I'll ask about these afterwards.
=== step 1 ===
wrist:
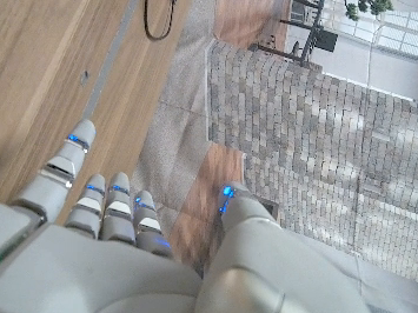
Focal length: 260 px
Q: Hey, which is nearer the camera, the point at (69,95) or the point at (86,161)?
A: the point at (69,95)
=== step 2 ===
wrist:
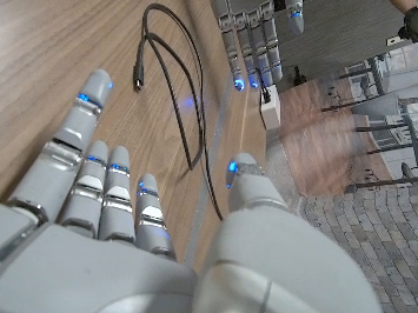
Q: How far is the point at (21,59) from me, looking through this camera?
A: 0.157m
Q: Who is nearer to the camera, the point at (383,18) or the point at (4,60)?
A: the point at (4,60)
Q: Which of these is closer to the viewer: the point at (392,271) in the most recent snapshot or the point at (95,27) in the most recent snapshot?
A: the point at (95,27) in the most recent snapshot
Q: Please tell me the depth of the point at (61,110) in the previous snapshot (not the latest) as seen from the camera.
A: 0.230m
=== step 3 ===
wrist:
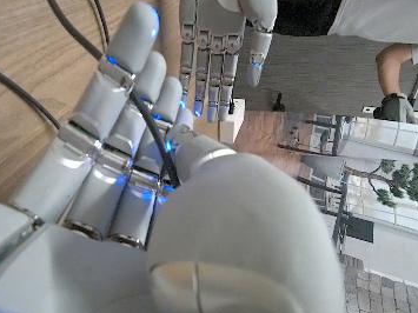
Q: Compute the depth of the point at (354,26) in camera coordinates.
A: 1.216m
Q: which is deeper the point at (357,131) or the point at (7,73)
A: the point at (357,131)
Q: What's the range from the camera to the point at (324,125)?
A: 0.959m
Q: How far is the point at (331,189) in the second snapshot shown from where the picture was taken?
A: 0.687m
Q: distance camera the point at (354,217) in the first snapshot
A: 0.596m
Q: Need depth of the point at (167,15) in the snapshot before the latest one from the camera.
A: 0.377m
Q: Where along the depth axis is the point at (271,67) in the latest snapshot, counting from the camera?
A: 2.034m
